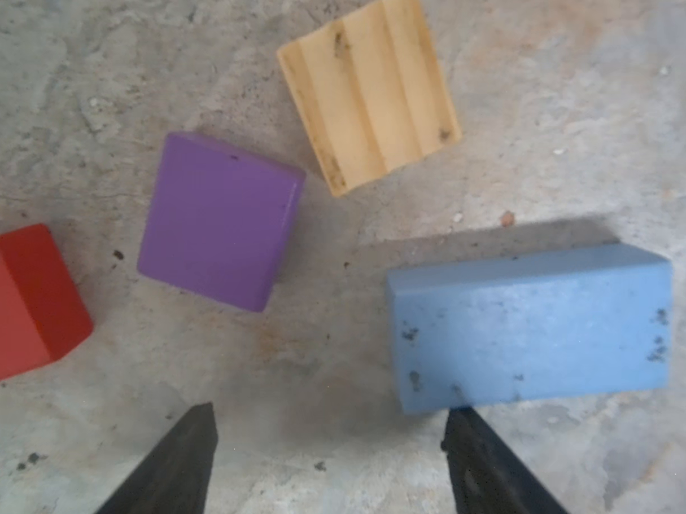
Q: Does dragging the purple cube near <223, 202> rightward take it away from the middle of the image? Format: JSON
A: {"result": "no"}
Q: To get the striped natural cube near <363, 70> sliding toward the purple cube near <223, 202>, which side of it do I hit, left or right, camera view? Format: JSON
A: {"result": "right"}
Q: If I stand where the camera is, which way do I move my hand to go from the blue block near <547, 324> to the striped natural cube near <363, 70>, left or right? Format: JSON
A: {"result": "left"}
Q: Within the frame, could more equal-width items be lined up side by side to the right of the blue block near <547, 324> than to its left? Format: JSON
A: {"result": "no"}
